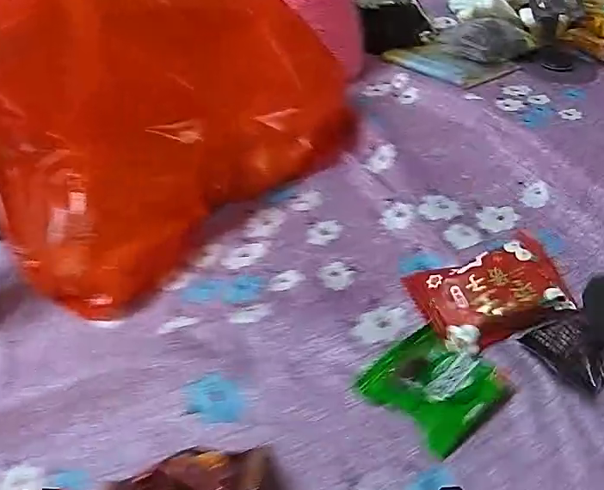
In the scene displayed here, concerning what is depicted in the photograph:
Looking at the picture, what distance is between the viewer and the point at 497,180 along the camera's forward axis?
0.321 m

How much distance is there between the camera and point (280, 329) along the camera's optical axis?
0.832ft

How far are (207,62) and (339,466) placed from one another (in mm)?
243

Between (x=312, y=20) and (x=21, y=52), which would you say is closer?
(x=21, y=52)

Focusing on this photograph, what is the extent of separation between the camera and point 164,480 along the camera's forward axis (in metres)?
0.179

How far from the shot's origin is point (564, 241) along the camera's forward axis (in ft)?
0.901

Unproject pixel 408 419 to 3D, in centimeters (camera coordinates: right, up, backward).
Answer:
(4.5, -7.0, -20.8)

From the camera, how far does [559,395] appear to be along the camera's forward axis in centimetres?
20.2

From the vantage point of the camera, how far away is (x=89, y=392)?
0.773 feet

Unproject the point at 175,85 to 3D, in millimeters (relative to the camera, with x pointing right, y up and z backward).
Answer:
(-71, 95, -295)

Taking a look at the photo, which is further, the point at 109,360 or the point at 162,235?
the point at 162,235

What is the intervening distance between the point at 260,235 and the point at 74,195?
0.368 ft

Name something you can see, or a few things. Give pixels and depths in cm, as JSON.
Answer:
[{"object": "orange bag", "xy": [122, 116], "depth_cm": 27.4}, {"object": "dark purple packet", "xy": [578, 352], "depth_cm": 20.3}]

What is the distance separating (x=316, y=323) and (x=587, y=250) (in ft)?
0.518

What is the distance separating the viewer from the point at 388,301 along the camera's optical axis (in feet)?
0.853

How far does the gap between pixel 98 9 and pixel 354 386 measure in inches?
8.77

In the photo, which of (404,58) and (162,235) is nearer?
(162,235)

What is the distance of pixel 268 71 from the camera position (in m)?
0.328
